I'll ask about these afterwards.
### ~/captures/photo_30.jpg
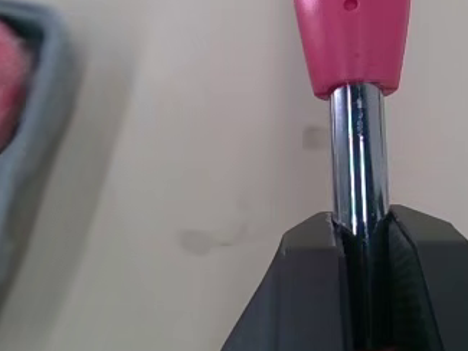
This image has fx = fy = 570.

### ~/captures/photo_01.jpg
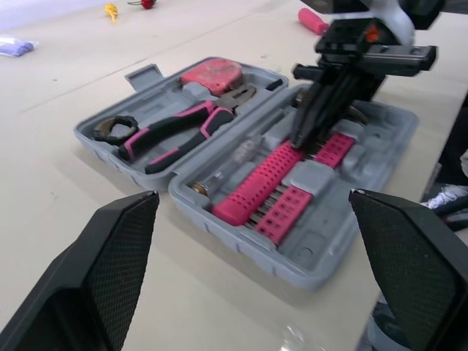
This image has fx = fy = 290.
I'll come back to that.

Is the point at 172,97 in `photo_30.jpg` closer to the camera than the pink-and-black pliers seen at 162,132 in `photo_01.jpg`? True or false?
true

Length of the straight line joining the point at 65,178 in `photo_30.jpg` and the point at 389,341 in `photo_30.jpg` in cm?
approx. 13.9 centimeters

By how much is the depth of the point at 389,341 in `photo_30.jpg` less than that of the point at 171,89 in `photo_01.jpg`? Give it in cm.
23.1 centimeters

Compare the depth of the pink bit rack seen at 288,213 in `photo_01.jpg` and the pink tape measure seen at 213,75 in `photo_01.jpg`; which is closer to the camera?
the pink bit rack

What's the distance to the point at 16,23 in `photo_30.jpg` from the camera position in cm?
approx. 20.0 centimeters

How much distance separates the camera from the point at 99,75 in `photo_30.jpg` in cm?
approx. 20.5 centimeters

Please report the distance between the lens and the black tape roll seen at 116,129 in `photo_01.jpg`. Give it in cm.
approx. 26.7 centimeters

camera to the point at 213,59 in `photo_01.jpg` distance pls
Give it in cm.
approx. 34.6 centimeters

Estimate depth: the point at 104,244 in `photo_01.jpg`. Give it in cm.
approx. 6.4 centimeters

